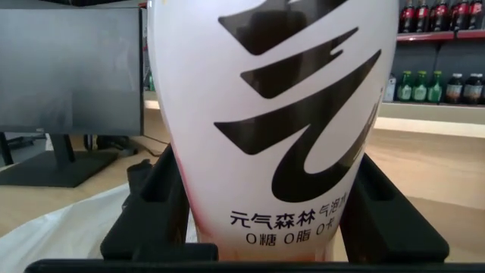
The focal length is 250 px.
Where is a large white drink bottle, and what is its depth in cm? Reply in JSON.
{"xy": [271, 67], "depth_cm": 5.2}
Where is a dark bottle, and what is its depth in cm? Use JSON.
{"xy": [406, 18], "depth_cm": 154.4}
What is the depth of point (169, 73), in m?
0.06
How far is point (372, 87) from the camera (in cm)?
6.1
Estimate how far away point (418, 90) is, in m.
1.54
